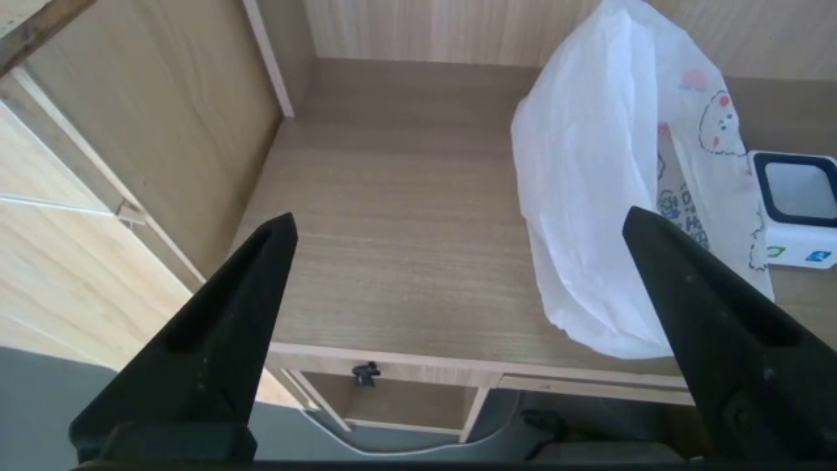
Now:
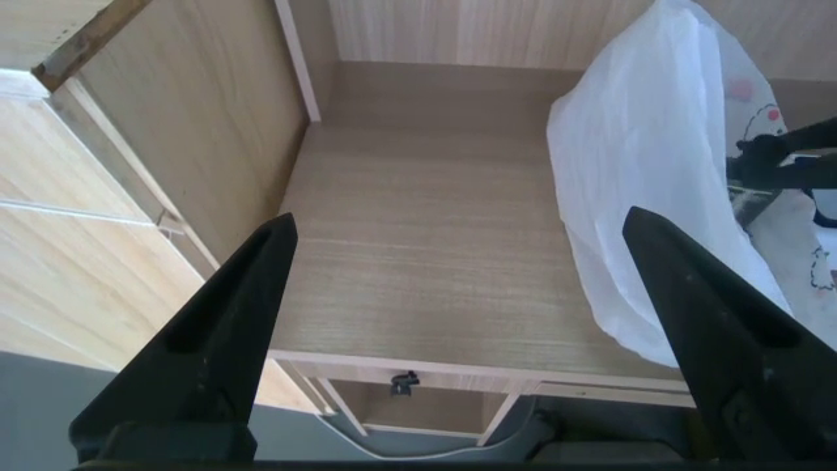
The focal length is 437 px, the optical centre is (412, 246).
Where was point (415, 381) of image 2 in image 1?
[375, 372]
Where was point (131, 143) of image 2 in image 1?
[85, 133]
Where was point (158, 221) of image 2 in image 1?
[117, 211]
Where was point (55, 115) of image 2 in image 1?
[2, 104]
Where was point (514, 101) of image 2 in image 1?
[487, 98]
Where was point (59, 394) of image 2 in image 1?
[47, 387]
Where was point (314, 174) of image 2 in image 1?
[284, 169]
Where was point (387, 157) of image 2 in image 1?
[357, 153]
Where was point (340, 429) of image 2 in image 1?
[324, 425]
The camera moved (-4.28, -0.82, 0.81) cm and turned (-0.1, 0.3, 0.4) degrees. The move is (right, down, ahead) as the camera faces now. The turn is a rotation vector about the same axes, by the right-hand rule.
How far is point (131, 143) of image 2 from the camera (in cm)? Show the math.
Same point in image 1: (85, 133)
Lens distortion: small
Corrected for the turn = (85, 133) rotated by (0.1, -0.3, -0.4) degrees = (80, 134)
Disparity in x = 80 - 131 = -51 px
Pixels from centre = 80 - 412 = -332 px
Depth = (focal length * move right - pixels from centre * move ahead) / disparity = (437 * (-4.28) - (-332) * 0.81) / (-51) = (-1870.36 - (-268.92)) / (-51) = -1601.44 / (-51) = 31.4 cm
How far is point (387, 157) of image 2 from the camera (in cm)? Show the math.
Same point in image 1: (357, 153)
Lens distortion: small
Corrected for the turn = (357, 153) rotated by (0.1, -0.3, -0.4) degrees = (354, 153)
Disparity in x = 354 - 387 = -33 px
Pixels from centre = 354 - 412 = -58 px
Depth = (focal length * move right - pixels from centre * move ahead) / disparity = (437 * (-4.28) - (-58) * 0.81) / (-33) = (-1870.36 - (-46.98)) / (-33) = -1823.38 / (-33) = 55.3 cm
